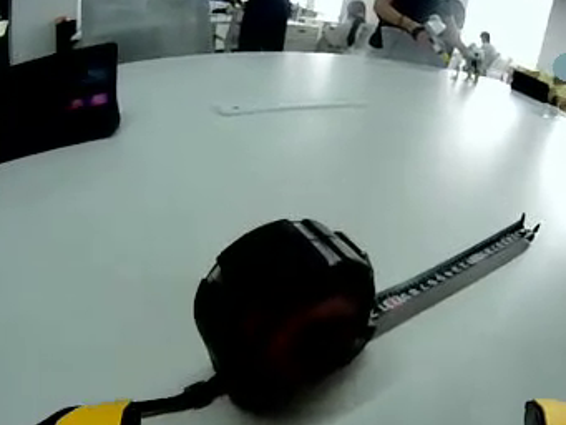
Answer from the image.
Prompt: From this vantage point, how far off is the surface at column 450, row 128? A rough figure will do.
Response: Somewhere near 62 cm.

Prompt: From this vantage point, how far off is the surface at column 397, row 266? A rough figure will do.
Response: Somewhere near 27 cm.

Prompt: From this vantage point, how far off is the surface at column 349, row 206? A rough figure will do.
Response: Somewhere near 34 cm.

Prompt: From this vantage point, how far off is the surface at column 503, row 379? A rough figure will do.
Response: Somewhere near 18 cm.

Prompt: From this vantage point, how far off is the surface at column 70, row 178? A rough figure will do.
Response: Somewhere near 36 cm.

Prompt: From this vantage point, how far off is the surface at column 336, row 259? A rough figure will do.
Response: Somewhere near 14 cm.

